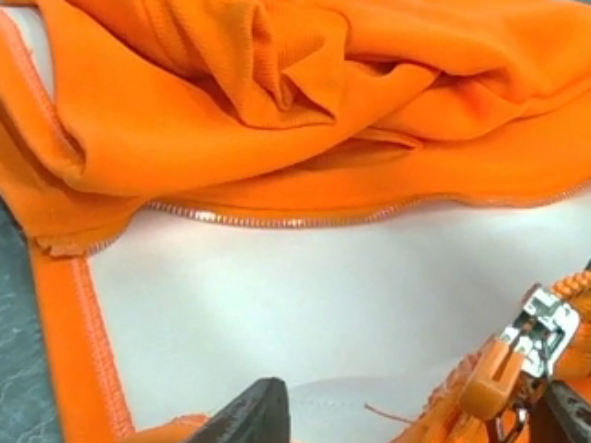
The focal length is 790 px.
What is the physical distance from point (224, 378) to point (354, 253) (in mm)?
95

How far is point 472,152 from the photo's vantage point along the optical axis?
427 mm

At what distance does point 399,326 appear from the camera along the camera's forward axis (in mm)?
336

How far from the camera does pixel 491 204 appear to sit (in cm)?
40.9

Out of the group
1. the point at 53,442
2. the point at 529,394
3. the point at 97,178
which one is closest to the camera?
the point at 529,394

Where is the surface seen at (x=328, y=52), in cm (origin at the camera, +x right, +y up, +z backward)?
(1.6, 7.6, -36.7)

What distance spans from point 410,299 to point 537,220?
10.6 centimetres

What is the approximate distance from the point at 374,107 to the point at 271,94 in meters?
0.05

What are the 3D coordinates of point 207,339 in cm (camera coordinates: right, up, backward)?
(-3.3, -4.6, -30.9)

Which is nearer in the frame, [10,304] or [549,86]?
[10,304]

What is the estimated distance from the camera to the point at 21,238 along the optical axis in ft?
1.08

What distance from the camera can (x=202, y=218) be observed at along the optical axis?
0.35 meters

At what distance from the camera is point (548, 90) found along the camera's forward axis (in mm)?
485

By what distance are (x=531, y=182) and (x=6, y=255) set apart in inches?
10.35

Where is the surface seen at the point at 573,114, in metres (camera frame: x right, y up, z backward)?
(0.176, 0.068, -0.489)

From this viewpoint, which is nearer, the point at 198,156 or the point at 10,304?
the point at 10,304

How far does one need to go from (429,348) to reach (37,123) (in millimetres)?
178

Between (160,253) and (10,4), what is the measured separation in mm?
139

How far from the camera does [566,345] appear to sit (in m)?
0.11

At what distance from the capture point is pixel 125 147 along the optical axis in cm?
31.4

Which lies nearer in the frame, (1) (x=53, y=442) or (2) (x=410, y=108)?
(1) (x=53, y=442)

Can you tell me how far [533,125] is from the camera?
46.5 cm

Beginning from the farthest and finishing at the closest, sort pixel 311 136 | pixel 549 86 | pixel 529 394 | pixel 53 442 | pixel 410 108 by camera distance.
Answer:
pixel 549 86, pixel 410 108, pixel 311 136, pixel 53 442, pixel 529 394
